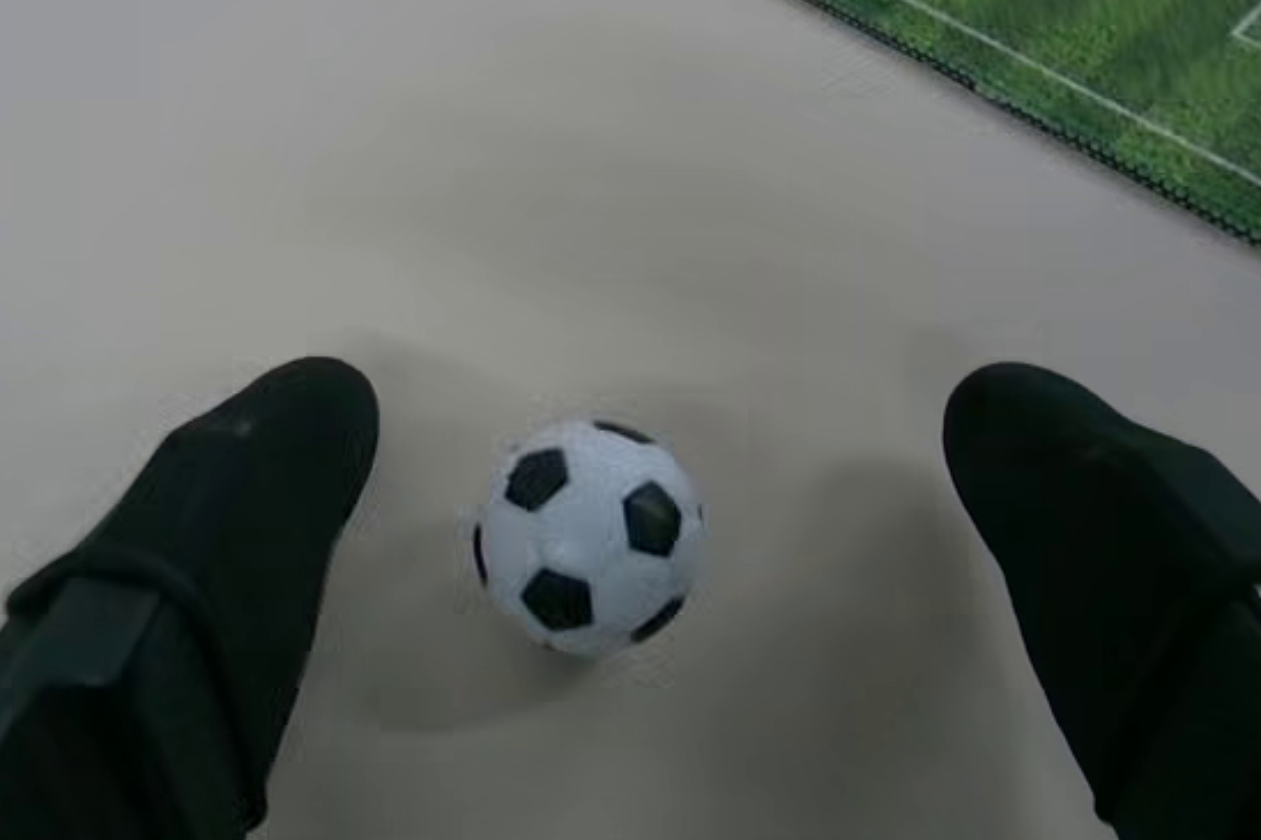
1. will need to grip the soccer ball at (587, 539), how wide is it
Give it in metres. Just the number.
0.020
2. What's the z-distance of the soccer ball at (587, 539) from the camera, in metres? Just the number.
0.082
